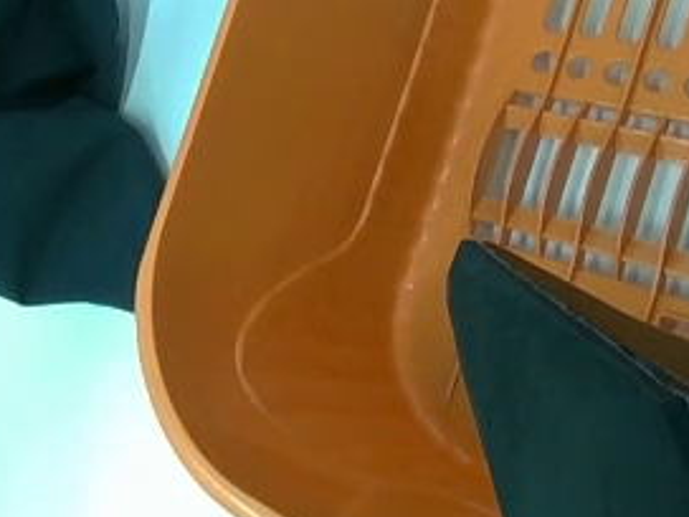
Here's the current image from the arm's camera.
Query: Which sits in front relative to the camera, the surface at x=196, y=24 or the surface at x=421, y=186?
[A] the surface at x=196, y=24
[B] the surface at x=421, y=186
Result: [B]
Query: What distance separates the surface at x=459, y=391 from the surface at x=421, y=186?
[A] 177mm
[B] 87mm
Result: [B]
Query: Which is nearer in depth, the surface at x=629, y=285 or the surface at x=115, y=345?
[A] the surface at x=629, y=285
[B] the surface at x=115, y=345
Result: [A]
Query: Estimate the distance between the camera and the surface at x=459, y=391.
[A] 283mm
[B] 427mm
[C] 187mm
Result: [B]
Query: I'd like the distance from the camera to the surface at x=434, y=181.
[A] 446mm
[B] 73mm
[C] 244mm
[D] 133mm
Result: [A]
Query: What's the distance to the surface at x=348, y=371 from the camera position?
[A] 408mm
[B] 246mm
[C] 149mm
[D] 675mm
Result: [A]
Query: What's the length of the vector from the surface at x=629, y=285 to the surface at x=434, y=181?
[A] 91mm
[B] 199mm
Result: [A]
